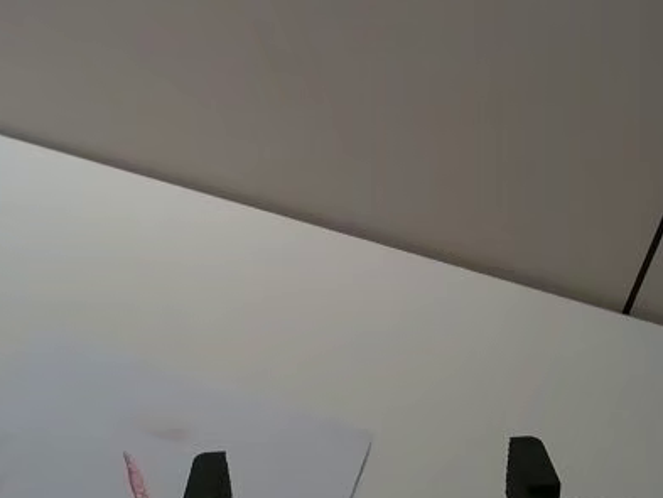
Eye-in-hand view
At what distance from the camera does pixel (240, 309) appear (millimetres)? About 427 millimetres
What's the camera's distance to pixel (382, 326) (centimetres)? About 41.9 centimetres
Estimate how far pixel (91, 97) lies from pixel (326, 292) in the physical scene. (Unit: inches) About 10.3 inches
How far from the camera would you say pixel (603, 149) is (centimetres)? About 39.0 centimetres
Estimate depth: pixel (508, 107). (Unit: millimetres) About 402 millimetres
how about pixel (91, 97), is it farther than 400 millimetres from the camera Yes
